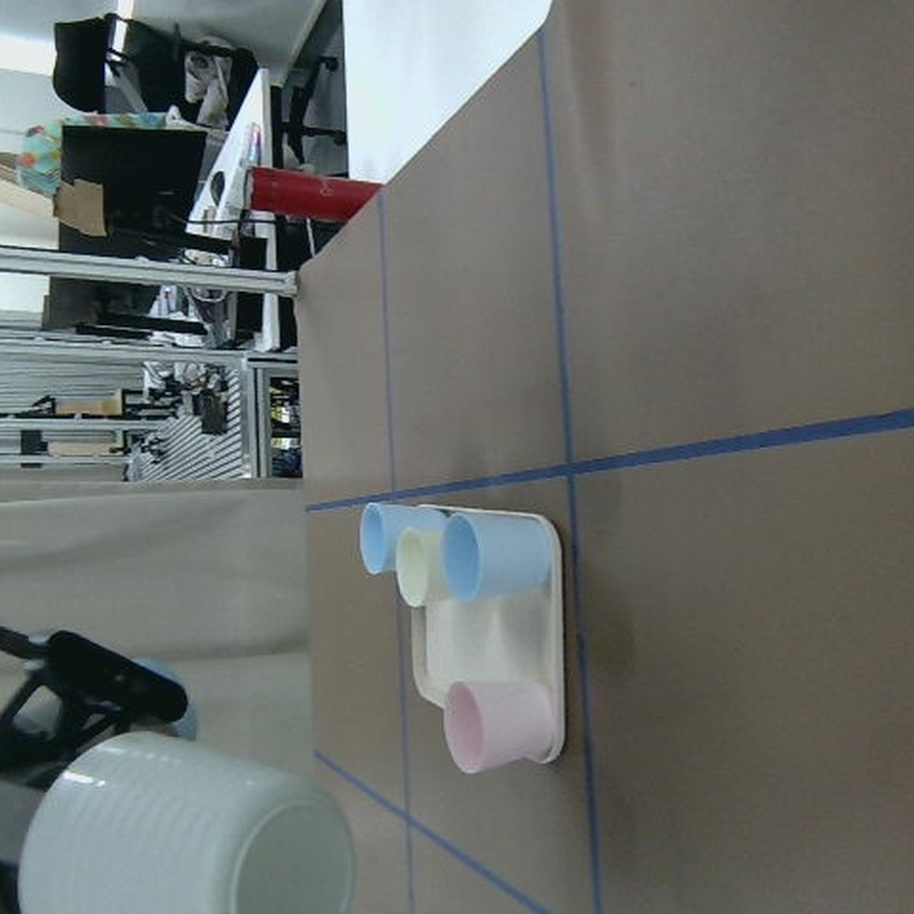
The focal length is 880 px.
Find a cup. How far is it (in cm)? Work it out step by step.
Pixel: (497, 722)
Edge pixels: (444, 727), (555, 727)
Size in the image = 555 - 444 = 111 px
True size ≈ 9.7 cm
Distance from the camera = focal length × true size / size in the image = 880 × 9.7 / 111 = 76.9 cm
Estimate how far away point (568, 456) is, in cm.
75.4
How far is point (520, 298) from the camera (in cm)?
82.7
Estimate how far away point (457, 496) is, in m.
0.95
